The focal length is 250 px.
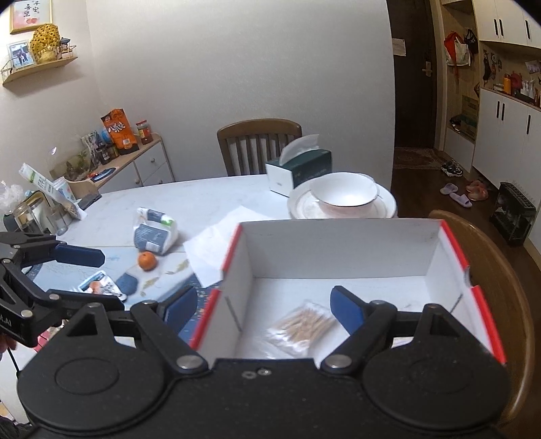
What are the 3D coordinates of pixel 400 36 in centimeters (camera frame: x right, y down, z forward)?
(143.7, -207.3, 178.6)

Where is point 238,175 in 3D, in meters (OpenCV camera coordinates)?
(-0.155, -0.318, 1.398)

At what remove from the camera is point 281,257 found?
0.36m

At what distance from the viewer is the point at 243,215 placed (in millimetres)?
542

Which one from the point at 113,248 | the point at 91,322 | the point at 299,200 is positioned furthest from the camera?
the point at 113,248

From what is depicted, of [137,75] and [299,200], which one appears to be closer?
[299,200]

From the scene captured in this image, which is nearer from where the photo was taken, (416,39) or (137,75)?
(137,75)

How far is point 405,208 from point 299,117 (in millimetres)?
1115

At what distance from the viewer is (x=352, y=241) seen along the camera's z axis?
322 millimetres

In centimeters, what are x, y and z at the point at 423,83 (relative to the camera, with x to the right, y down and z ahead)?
(176.2, -165.8, 204.6)

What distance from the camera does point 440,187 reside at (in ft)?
6.08

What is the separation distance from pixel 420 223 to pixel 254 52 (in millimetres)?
1137

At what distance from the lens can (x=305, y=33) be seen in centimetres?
90.0

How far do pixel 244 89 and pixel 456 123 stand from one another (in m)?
2.34

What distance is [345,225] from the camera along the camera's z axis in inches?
12.20

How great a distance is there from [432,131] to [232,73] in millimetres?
2549

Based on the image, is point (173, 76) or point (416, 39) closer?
point (173, 76)

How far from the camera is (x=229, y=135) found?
1237 mm

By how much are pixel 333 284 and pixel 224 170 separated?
1.18m

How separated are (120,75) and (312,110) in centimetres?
112.1

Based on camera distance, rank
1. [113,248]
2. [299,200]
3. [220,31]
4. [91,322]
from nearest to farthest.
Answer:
[91,322], [299,200], [113,248], [220,31]

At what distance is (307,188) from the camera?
0.51 metres

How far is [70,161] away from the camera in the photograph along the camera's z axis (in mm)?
905
